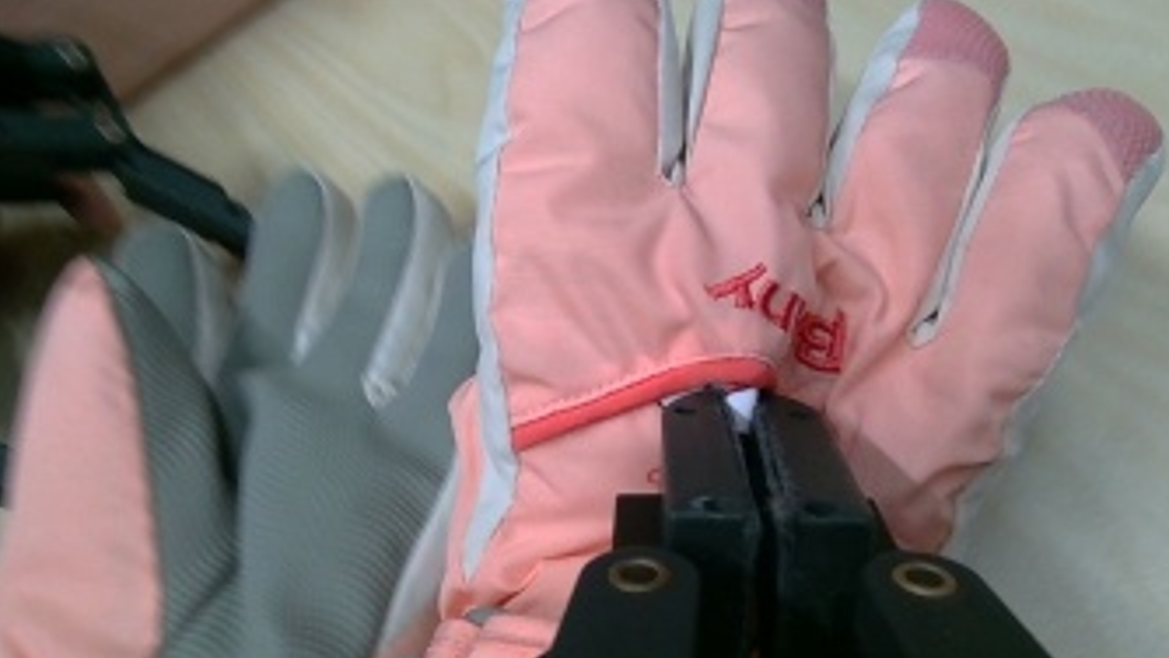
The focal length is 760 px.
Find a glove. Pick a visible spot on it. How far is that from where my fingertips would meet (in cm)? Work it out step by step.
Where the fingertips would meet: at (720, 439), depth ≈ 11.2 cm
Glove: at (232, 460), depth ≈ 17.5 cm
Forward = object depth - fingertip depth = 17.5 - 11.2 = 6.3 cm
Right of the fingertips ≈ -10.8 cm
Down from the fingertips ≈ 0.9 cm
Distance = √(forward² + right² + down²) = √(6.3² + (-10.8)² + 0.9²) = 12.5 cm
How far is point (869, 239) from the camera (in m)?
0.12
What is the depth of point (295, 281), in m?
0.20
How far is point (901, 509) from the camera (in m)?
0.11
